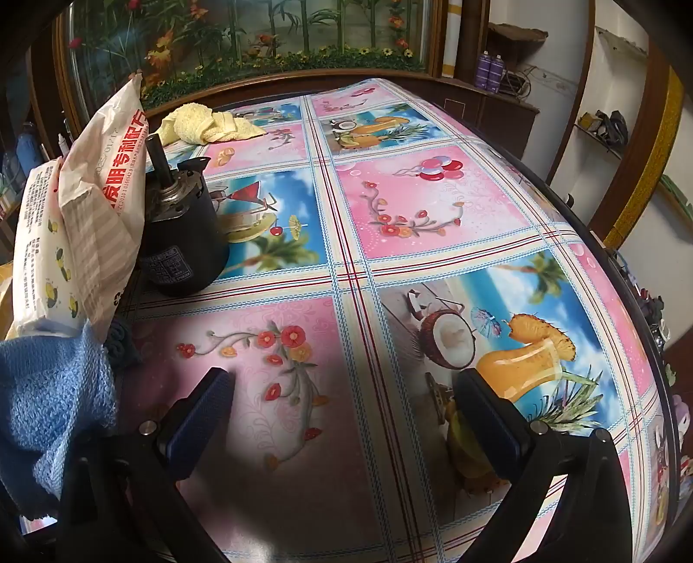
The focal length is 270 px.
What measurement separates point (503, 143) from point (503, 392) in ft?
4.816

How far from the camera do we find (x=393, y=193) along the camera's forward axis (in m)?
0.192

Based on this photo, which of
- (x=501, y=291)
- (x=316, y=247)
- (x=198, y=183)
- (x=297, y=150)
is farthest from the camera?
(x=297, y=150)

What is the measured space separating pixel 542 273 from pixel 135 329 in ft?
0.832

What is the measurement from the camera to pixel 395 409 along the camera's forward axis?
10.5cm

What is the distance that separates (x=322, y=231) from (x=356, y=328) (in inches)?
2.90

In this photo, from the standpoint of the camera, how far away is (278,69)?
2.652 ft

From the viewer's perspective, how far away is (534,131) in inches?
37.59

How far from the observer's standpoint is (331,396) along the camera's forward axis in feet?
0.358

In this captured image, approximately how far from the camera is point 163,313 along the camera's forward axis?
0.131m

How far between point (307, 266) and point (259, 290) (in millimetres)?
31

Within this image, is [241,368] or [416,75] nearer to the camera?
[241,368]

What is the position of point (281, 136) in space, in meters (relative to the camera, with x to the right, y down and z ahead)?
(-0.076, -0.191, 0.279)

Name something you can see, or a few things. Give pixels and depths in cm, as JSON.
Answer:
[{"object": "worktop", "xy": [433, 208], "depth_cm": 17.7}, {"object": "dark cylindrical motor", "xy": [182, 234], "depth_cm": 11.1}]

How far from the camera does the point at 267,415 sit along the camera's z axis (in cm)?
10.3

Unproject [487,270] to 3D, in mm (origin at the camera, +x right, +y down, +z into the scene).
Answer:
(86, -14, 143)

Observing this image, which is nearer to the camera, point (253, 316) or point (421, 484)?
point (421, 484)

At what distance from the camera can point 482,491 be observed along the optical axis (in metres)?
0.079
